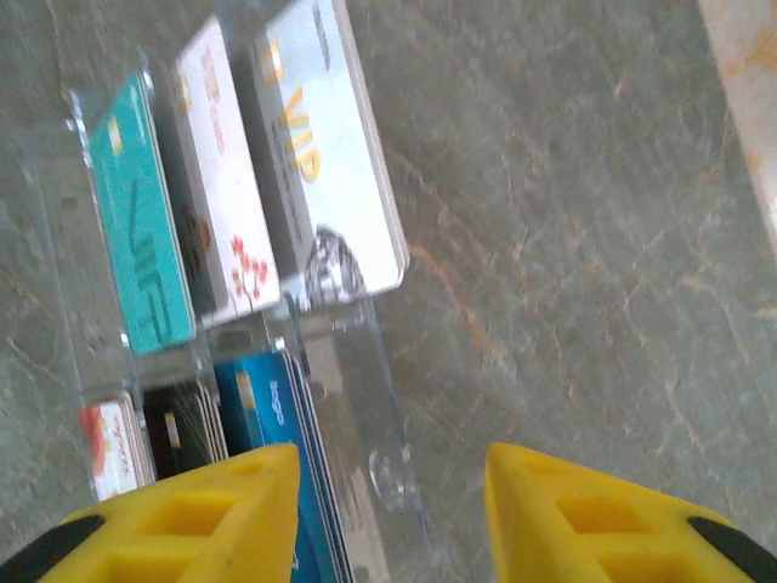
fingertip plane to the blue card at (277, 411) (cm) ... 4
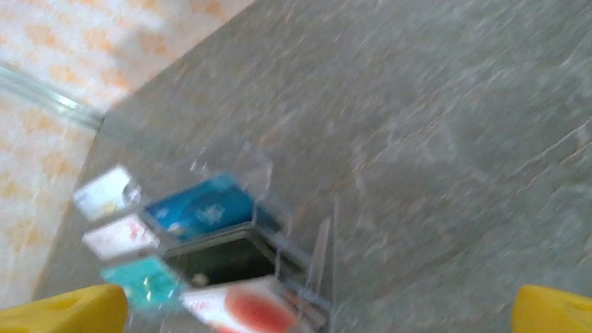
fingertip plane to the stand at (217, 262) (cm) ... 12
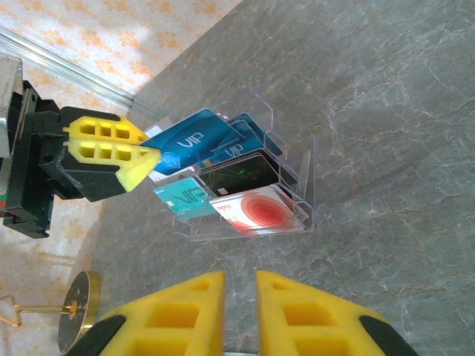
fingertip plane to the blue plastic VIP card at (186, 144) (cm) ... 15
